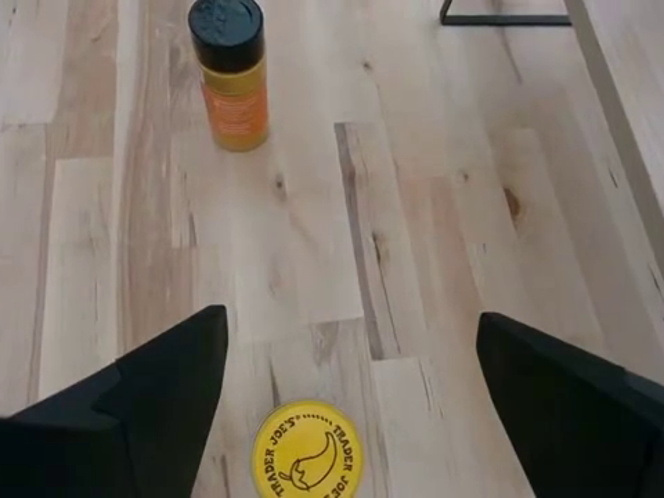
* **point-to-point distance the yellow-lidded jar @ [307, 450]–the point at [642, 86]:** 10 inches
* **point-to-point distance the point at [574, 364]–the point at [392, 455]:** 10 inches
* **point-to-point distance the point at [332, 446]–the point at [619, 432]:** 6 inches
